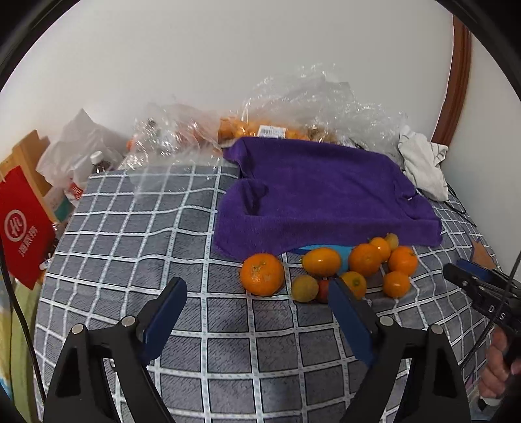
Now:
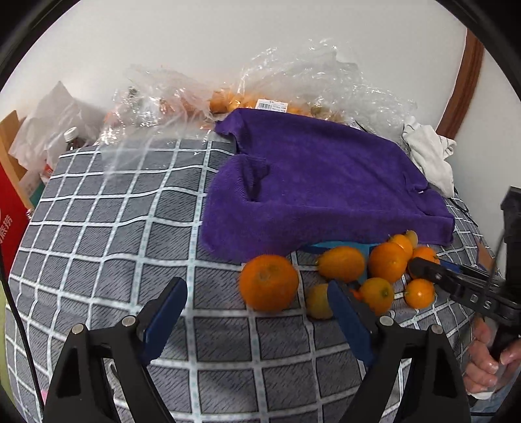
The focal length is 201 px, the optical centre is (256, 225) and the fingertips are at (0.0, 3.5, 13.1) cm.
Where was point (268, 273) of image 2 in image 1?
[260, 266]
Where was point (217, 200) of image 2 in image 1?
[225, 215]
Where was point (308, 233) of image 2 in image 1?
[298, 238]
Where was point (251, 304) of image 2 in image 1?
[249, 290]
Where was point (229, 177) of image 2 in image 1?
[234, 197]
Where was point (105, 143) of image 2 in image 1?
[131, 168]
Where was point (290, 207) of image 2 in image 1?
[284, 219]
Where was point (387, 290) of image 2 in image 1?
[358, 280]
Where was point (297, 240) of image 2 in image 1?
[288, 244]
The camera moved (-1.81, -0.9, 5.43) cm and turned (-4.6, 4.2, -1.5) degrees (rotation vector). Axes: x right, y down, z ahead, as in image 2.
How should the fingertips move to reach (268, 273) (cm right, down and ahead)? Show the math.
Match in image 1: (260, 266)
Lens distortion: small
Corrected for the turn = (260, 266) rotated by (4.6, -4.2, 1.5) degrees = (244, 249)
Disparity in x = 244 - 268 = -24 px
Pixels from centre = 244 - 256 = -12 px
Depth = (focal length * move right - pixels from centre * move ahead) / disparity = (201 * (-1.81) - (-12) * 5.43) / (-24) = (-363.81 - (-65.16)) / (-24) = -298.65 / (-24) = 12.4 cm
Right of the camera = (x - centre x) * depth / focal length = (268 - 256) * 12.4 / 201 = 0.7 cm
Down from the camera = (y - centre y) * depth / focal length = (273 - 225) * 12.4 / 201 = 3.0 cm
Offset = (right, down, depth) - fingertips = (0.7, 3.0, 12.4) - (0.0, 3.5, 13.1) = (0.7, -0.5, -0.7) cm
Between the fingers? yes
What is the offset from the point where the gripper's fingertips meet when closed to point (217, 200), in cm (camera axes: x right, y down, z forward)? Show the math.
Match in image 1: (225, 215)
Lens distortion: small
Corrected for the turn = (225, 215) rotated by (4.6, -4.2, 1.5) degrees = (210, 197)
Disparity in x = 210 - 217 = -7 px, too small to triangulate
Depth ~ 15.9 cm
Right of the camera = (x - centre x) * depth / focal length = (217 - 256) * 15.9 / 201 = -3.1 cm
Down from the camera = (y - centre y) * depth / focal length = (200 - 225) * 15.9 / 201 = -2.0 cm
Offset = (right, down, depth) - fingertips = (-3.1, -2.0, 15.9) - (0.0, 3.5, 13.1) = (-3.1, -5.5, 2.8) cm
Between the fingers? no
